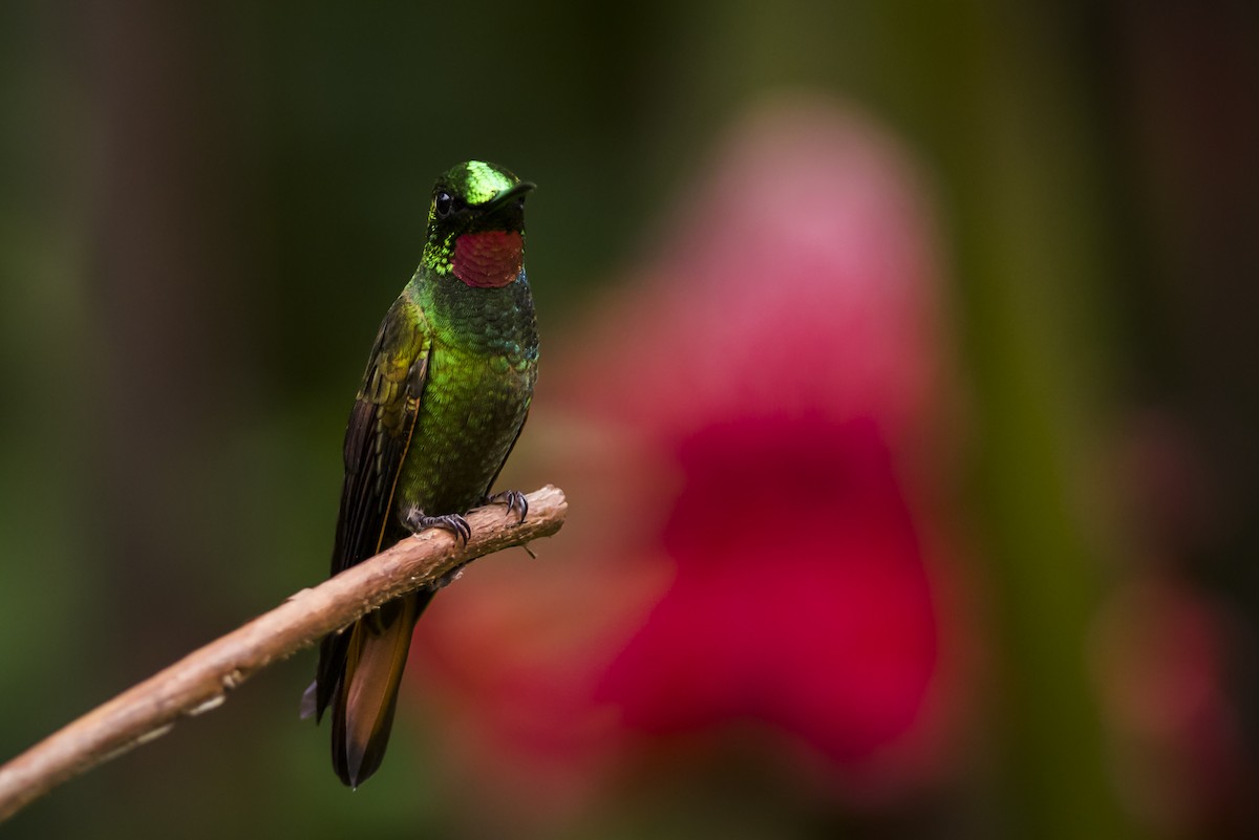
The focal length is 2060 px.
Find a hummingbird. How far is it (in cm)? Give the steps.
Pixel: (429, 433)
Opposite edges: (339, 775), (499, 166)
Apparent size = sqrt((499 - 339)**2 + (775 - 166)**2) = 630 px
Physical size ~ 9.3 cm
Distance = focal length * physical size / apparent size = 2060 * 9.3 / 630 = 30.4 cm
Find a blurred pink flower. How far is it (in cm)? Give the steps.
Pixel: (737, 488)
Opposite edges: (585, 780), (873, 131)
Apparent size = sqrt((873 - 585)**2 + (780 - 131)**2) = 710 px
Physical size ~ 19.4 cm
Distance = focal length * physical size / apparent size = 2060 * 19.4 / 710 = 56.3 cm
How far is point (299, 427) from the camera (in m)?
0.786
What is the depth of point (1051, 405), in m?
0.514
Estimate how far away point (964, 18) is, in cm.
51.3
